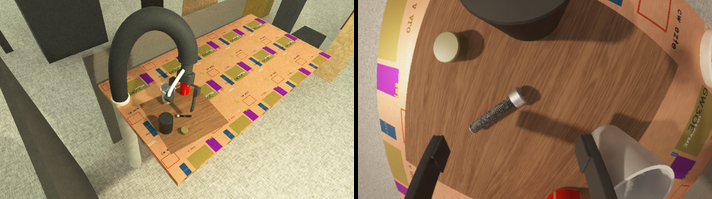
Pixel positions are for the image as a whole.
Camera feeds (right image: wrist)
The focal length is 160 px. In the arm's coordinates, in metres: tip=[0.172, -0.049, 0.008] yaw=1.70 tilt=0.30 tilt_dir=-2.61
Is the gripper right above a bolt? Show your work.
Bolt: pixel (500, 109)
Spot straight below the gripper: (520, 116)
Error right in the picture ≈ -0.017 m
Error up in the picture ≈ 0.012 m
Picture right, in the arm's axes = (cos(yaw), sin(yaw)) = (cos(1.70), sin(1.70)) = (-0.129, 0.992)
Picture up, in the arm's axes = (-sin(yaw), cos(yaw)) = (-0.992, -0.129)
Move = error right × picture right + error up × picture up = -0.017 × (-0.129, 0.992) + 0.012 × (-0.992, -0.129) = (-0.010, -0.018) m
Target = tip + move = (0.172, -0.049) + (-0.010, -0.018) = (0.162, -0.067) m
Length of the move = √((-0.010)² + (-0.018)²) = 0.021 m
Lined up (within 0.02 m)? 0.021 ≥ 0.02, so no
